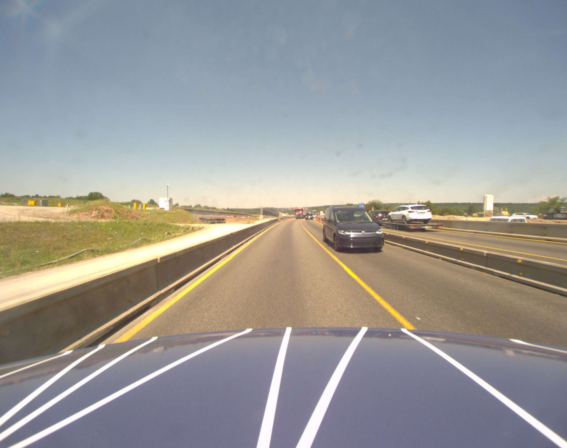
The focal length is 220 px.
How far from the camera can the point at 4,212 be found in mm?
23614

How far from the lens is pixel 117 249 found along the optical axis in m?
12.5

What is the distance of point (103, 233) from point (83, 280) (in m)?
13.1

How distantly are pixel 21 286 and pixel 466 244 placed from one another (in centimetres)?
1598

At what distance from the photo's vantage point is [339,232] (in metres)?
9.52

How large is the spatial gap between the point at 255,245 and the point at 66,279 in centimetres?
717

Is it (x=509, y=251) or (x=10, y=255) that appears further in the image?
(x=10, y=255)

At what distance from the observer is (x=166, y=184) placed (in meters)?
53.2

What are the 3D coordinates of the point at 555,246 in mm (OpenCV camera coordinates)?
(11492, 927, 9164)

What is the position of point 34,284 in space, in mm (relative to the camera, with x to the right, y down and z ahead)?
(-6829, 1640, 6394)

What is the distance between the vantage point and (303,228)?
24718 millimetres

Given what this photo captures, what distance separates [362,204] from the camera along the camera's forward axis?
54569mm

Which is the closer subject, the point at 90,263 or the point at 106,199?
the point at 90,263

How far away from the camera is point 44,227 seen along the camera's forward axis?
14194mm

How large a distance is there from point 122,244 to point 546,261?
20.8 metres

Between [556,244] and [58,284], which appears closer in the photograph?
[58,284]

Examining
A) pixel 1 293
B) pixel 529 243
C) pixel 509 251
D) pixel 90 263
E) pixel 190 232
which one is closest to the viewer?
pixel 1 293

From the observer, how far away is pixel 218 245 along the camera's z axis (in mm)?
8126

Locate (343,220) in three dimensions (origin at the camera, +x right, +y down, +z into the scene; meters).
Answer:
(3.14, -0.19, 11.57)

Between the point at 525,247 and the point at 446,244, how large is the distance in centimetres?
270

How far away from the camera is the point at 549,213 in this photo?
47035 mm

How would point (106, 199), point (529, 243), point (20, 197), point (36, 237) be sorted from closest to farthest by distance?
point (529, 243)
point (36, 237)
point (106, 199)
point (20, 197)

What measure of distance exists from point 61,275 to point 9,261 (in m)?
5.32
